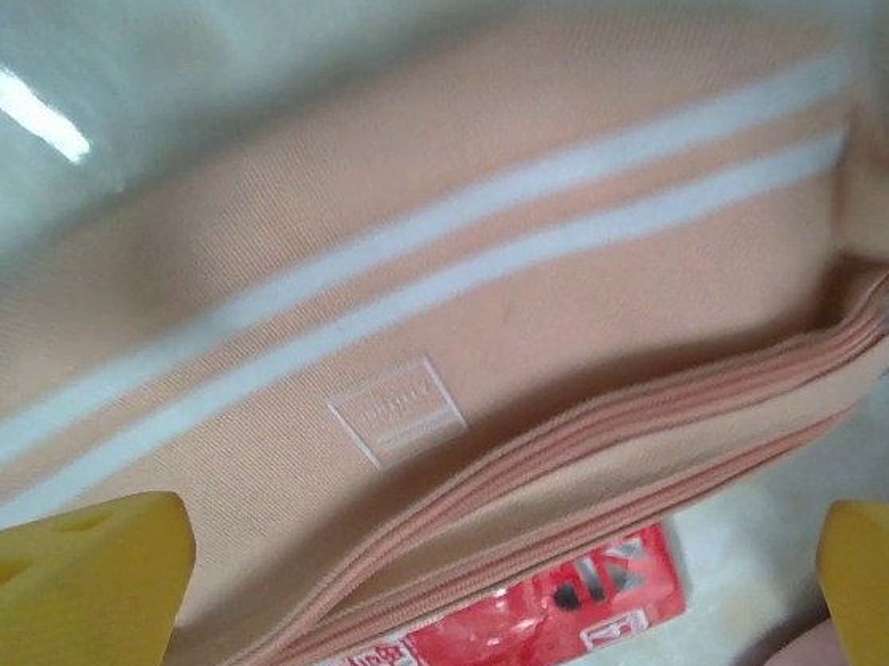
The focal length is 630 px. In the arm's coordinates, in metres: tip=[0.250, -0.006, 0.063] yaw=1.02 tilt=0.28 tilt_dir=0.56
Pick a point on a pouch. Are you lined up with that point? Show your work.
Pouch: at (478, 279)
Going straight down, the gripper lands at: (450, 350)
Offset right in the image ≈ 0.006 m
Offset up in the image ≈ 0.017 m
Image right, in the arm's axes = (cos(yaw), sin(yaw)) = (cos(1.02), sin(1.02)) = (0.523, 0.852)
Image up, in the arm's axes = (-sin(yaw), cos(yaw)) = (-0.852, 0.523)
Move = offset right × image right + offset up × image up = 0.006 × (0.523, 0.852) + 0.017 × (-0.852, 0.523) = (-0.011, 0.014) m
Target = tip + move = (0.250, -0.006) + (-0.011, 0.014) = (0.239, 0.008) m
Distance to move = √((-0.011)² + 0.014²) = 0.018 m
Lined up (within 0.02 m)? 0.018 < 0.02, so yes
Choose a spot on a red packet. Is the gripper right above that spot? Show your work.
Red packet: at (540, 622)
Going straight down, the gripper lands at: (450, 350)
Offset right in the image ≈ 0.026 m
Offset up in the image ≈ -0.118 m
Image right, in the arm's axes = (cos(yaw), sin(yaw)) = (cos(1.02), sin(1.02)) = (0.523, 0.852)
Image up, in the arm's axes = (-sin(yaw), cos(yaw)) = (-0.852, 0.523)
Move = offset right × image right + offset up × image up = 0.026 × (0.523, 0.852) + (-0.118) × (-0.852, 0.523) = (0.114, -0.040) m
Target = tip + move = (0.250, -0.006) + (0.114, -0.040) = (0.364, -0.046) m
Distance to move = √(0.114² + (-0.040)²) = 0.121 m
Lined up (within 0.02 m)? 0.121 ≥ 0.02, so no
